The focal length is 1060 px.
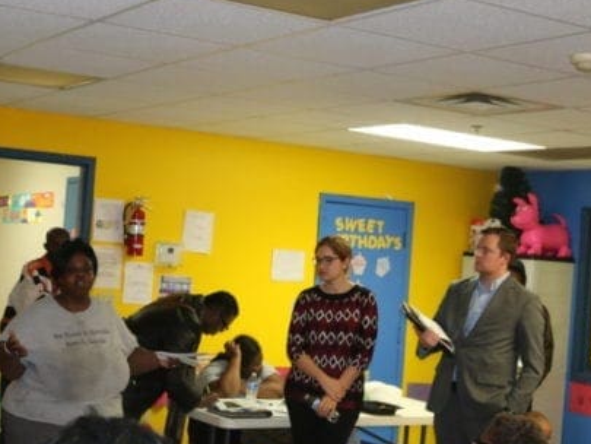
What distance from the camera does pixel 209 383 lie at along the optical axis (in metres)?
6.39

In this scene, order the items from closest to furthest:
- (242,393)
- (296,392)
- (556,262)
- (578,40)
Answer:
1. (578,40)
2. (296,392)
3. (242,393)
4. (556,262)

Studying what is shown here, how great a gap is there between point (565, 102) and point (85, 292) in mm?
2692

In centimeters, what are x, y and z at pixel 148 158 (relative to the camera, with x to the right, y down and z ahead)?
(-103, -45, 740)

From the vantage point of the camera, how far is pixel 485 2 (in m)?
3.59

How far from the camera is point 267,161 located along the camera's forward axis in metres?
7.95

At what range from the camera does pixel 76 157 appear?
7.09 m

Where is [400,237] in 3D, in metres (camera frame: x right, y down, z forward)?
(0.84, 0.12, 8.66)

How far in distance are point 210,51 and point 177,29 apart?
1.41ft

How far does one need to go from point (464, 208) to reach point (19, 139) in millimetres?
3911

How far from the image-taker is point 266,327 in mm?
7998

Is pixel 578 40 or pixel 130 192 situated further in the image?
pixel 130 192

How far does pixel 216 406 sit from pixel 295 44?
2.40 m

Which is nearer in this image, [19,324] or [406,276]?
[19,324]

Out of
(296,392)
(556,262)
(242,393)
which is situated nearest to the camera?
(296,392)

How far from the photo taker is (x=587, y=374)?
8.37 m

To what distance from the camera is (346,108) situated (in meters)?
6.09

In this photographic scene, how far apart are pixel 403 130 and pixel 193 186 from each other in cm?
159

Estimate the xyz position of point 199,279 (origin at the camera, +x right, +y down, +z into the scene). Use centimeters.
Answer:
(-69, 42, 763)

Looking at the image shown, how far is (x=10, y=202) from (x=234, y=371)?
204 inches

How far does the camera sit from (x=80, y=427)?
1473 millimetres

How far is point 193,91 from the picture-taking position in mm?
5768

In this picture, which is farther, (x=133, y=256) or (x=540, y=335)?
(x=133, y=256)
